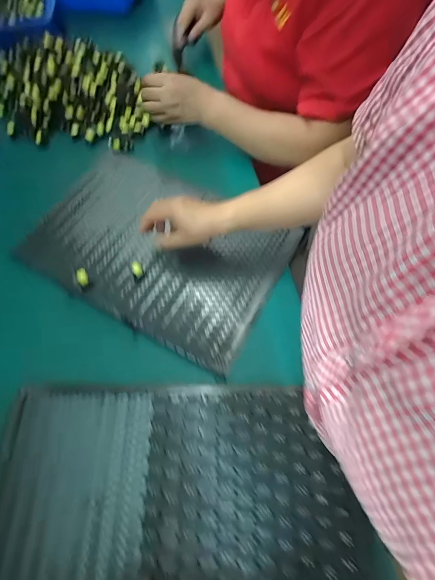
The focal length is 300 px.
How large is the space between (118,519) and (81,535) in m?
0.05

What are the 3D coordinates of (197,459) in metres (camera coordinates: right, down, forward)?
(-0.023, 0.199, 0.355)

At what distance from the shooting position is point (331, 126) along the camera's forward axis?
1.569 ft

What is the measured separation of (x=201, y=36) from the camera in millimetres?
664

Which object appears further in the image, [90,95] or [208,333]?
[90,95]

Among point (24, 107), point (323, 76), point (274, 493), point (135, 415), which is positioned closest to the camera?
point (274, 493)

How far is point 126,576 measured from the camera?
0.32 meters

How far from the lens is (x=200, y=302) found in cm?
46.1

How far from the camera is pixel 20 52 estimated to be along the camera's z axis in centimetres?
63.5

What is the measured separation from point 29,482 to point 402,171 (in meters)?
0.51

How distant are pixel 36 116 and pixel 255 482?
2.423 ft

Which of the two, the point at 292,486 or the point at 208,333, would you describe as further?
the point at 208,333

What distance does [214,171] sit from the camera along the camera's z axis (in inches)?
22.38

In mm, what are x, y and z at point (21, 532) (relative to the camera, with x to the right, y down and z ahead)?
(-229, 284, 355)

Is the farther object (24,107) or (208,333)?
(24,107)

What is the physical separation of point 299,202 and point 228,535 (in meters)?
0.40

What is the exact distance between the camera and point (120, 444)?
1.255 ft

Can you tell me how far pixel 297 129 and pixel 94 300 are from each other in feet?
1.38

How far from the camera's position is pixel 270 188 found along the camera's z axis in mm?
403

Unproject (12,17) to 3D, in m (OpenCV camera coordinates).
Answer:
(-0.452, -0.602, 0.670)

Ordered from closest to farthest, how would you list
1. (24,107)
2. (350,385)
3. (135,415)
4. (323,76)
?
(350,385) → (135,415) → (323,76) → (24,107)

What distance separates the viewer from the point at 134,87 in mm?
639

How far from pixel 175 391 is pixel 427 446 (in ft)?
0.98
